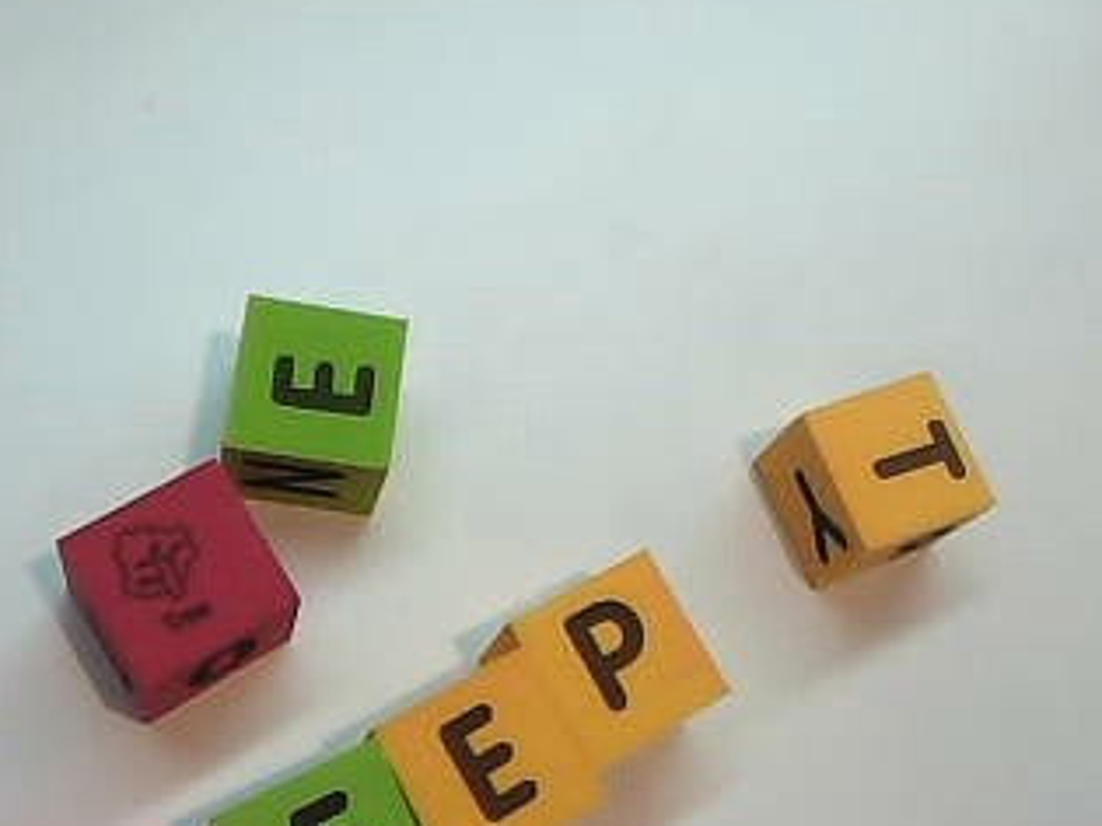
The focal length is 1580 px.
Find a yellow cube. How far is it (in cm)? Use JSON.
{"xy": [869, 474], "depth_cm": 51.5}
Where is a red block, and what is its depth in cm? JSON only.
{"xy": [180, 579], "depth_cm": 45.4}
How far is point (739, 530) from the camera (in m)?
0.55
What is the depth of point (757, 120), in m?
0.62
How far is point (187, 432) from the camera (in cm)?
52.3
